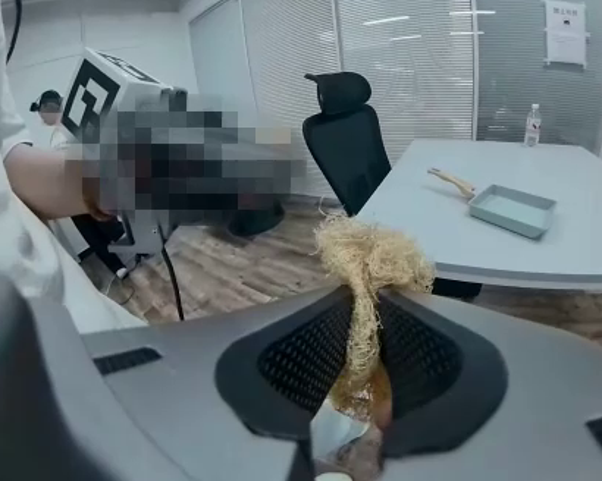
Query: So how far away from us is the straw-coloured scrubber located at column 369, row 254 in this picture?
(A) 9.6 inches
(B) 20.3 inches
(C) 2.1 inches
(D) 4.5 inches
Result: (D)
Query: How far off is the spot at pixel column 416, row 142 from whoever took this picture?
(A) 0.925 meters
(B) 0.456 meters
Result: (A)
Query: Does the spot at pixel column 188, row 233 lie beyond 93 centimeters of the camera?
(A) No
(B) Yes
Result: (B)
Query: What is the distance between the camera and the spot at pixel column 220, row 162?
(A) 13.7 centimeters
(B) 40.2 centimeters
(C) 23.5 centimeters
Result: (A)
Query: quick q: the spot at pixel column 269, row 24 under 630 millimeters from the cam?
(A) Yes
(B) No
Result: (B)
